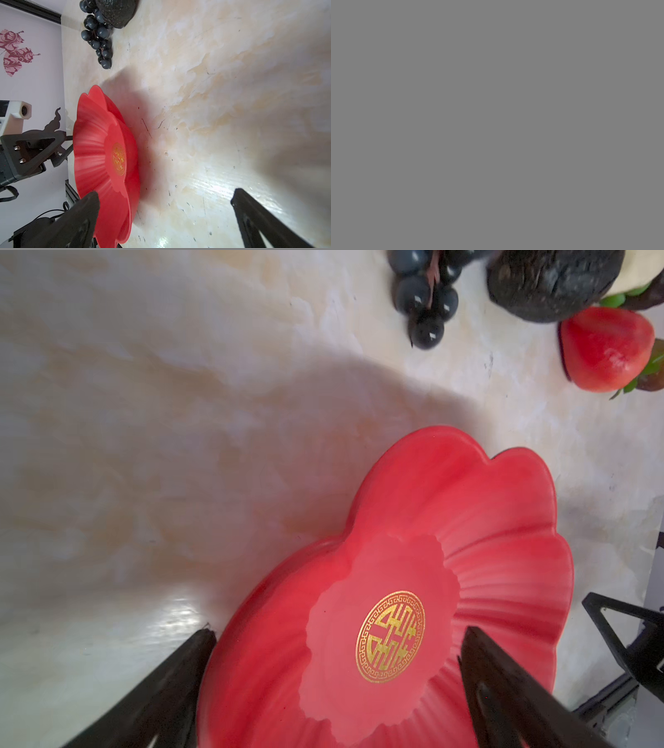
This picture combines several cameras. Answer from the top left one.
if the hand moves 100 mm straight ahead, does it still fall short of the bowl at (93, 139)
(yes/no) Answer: yes
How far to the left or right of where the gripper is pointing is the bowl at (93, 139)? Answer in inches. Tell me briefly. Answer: Measured sideways from the fingers, the position of the bowl at (93, 139) is 5.9 in left.
